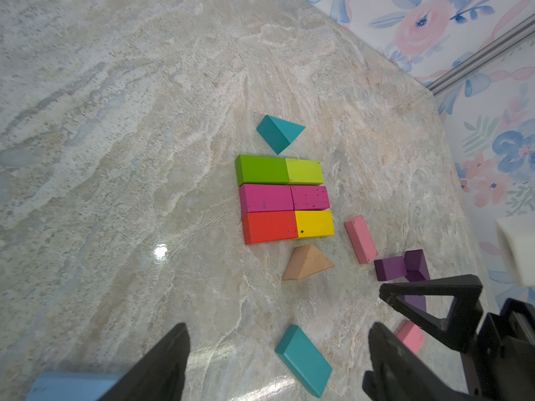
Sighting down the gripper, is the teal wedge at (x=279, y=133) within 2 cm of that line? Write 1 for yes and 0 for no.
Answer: 0
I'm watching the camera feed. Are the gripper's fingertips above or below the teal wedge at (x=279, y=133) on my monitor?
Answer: Below.
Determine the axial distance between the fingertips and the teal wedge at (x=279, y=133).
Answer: 8.3 in.
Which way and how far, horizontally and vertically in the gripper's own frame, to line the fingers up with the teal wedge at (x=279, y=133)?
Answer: Left: 0.1 in, up: 1.5 in.
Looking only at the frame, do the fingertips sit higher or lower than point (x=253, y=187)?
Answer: Lower.
